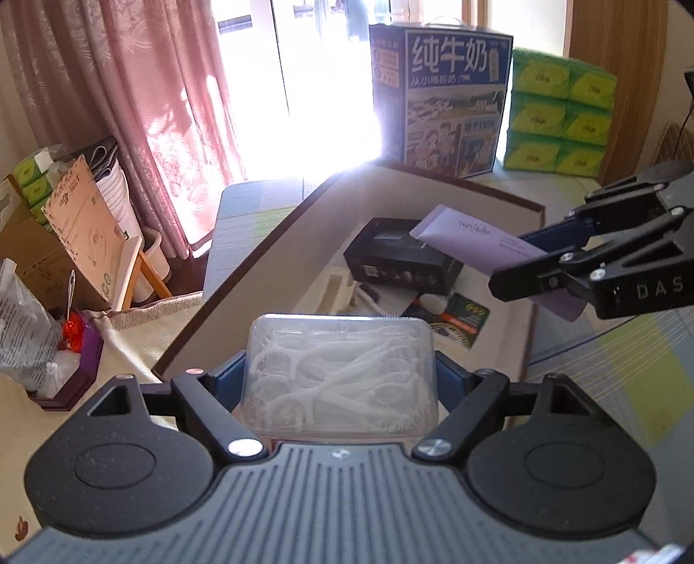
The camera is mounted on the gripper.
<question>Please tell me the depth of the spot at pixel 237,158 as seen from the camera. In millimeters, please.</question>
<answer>Roughly 1348 mm.</answer>
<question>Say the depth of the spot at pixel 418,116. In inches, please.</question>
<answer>It's roughly 16.6 in from the lens.</answer>
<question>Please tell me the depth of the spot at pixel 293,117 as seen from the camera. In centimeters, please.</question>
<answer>142.3 cm, roughly.</answer>
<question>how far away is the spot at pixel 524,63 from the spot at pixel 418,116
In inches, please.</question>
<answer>approx 10.1 in</answer>
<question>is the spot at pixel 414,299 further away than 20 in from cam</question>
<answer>Nope</answer>
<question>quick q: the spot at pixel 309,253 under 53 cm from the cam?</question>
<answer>Yep</answer>
